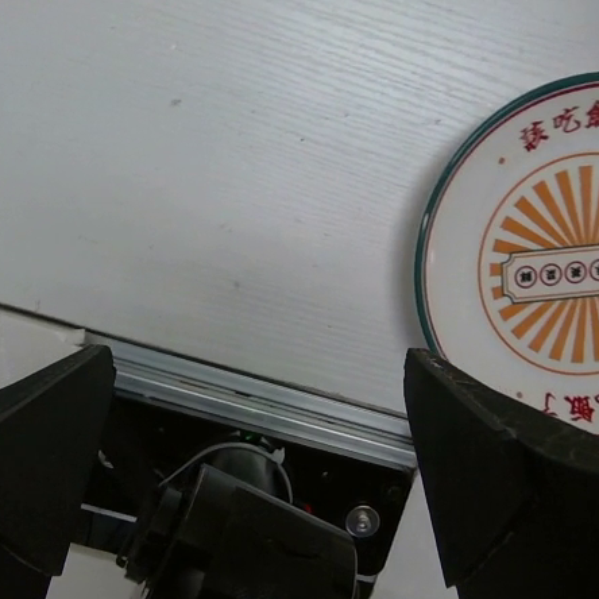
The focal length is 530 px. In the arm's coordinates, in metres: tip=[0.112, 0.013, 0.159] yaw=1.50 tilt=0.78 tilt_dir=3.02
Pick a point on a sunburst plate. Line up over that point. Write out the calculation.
Sunburst plate: pixel (575, 261)
Where the gripper would land: (253, 300)
Gap right in the picture ≈ 0.181 m
Gap up in the picture ≈ 0.023 m
Picture right, in the arm's axes = (cos(yaw), sin(yaw)) = (cos(1.50), sin(1.50)) = (0.071, 0.997)
Picture up, in the arm's axes = (-sin(yaw), cos(yaw)) = (-0.997, 0.071)
Move = gap right × picture right + gap up × picture up = 0.181 × (0.071, 0.997) + 0.023 × (-0.997, 0.071) = (-0.010, 0.182) m
Target = tip + move = (0.112, 0.013) + (-0.010, 0.182) = (0.102, 0.195) m
Length of the move = √((-0.010)² + 0.182²) = 0.182 m
Lined up to begin with (within 0.02 m)? 0.182 ≥ 0.02, so no
